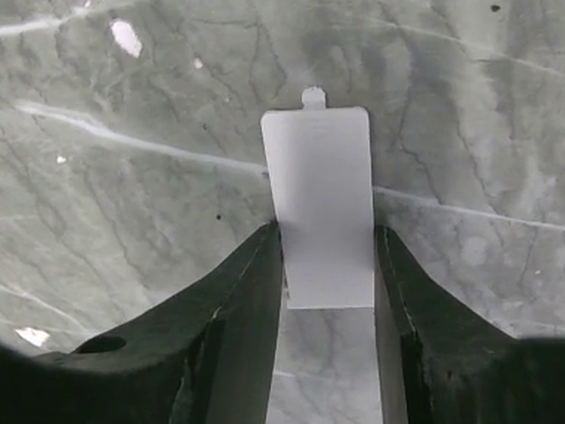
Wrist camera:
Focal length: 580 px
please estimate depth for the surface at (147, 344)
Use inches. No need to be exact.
approx. 3in

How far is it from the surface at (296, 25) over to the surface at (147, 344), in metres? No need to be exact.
approx. 0.07m

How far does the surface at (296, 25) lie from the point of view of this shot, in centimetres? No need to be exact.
approx. 12cm

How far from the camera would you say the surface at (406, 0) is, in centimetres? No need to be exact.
approx. 11cm

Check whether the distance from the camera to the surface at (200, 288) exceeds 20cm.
no

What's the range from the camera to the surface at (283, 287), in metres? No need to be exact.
approx. 0.16m

